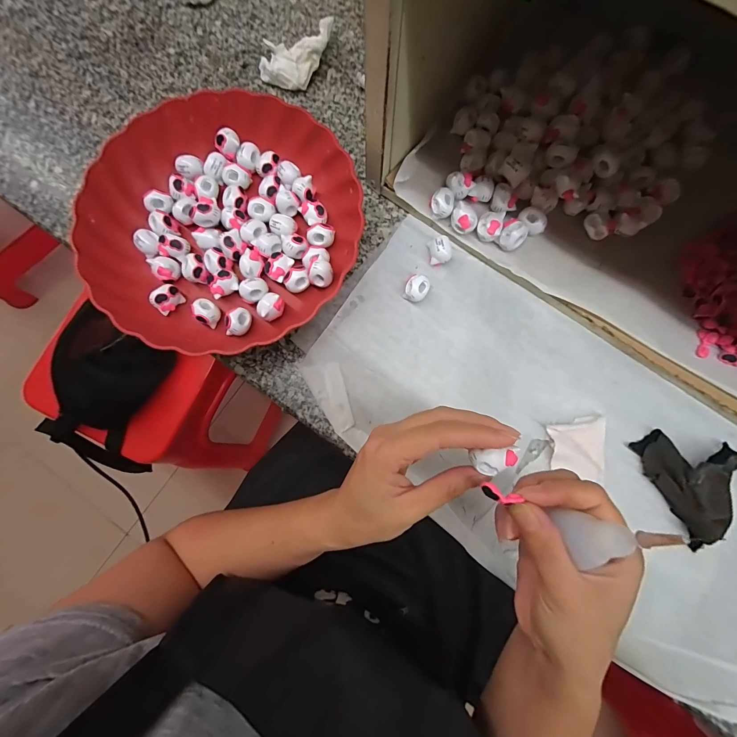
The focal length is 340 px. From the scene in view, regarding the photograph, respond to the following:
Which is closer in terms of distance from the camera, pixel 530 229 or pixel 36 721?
pixel 36 721

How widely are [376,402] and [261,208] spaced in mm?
217

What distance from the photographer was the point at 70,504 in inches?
68.90

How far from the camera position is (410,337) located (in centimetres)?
31.9

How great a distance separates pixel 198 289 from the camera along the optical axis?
33.3 centimetres

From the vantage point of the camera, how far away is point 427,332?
319 millimetres

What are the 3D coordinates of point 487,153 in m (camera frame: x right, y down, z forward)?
(0.115, -0.208, 0.327)

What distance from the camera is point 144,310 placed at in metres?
0.305

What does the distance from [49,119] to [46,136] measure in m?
0.024

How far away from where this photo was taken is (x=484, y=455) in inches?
7.36

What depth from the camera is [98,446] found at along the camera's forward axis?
0.578m

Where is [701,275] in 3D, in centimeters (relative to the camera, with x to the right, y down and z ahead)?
(30.2, -8.4, 30.6)

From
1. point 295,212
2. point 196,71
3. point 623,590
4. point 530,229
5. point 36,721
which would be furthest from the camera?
point 196,71

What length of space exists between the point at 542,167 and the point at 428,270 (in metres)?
0.141

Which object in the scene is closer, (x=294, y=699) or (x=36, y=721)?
(x=36, y=721)

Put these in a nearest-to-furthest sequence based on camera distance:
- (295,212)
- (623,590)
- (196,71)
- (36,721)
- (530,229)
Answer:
1. (36,721)
2. (623,590)
3. (530,229)
4. (295,212)
5. (196,71)

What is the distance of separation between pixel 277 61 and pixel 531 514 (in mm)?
483

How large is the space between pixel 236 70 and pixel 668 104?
0.447 metres

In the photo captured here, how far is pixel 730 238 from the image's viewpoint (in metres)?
0.318

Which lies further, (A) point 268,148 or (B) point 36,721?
(A) point 268,148

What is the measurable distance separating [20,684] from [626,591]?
0.954 feet

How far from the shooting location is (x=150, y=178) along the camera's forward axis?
1.127ft

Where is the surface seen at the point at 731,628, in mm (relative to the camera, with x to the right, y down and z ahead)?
(303, 218, 281)
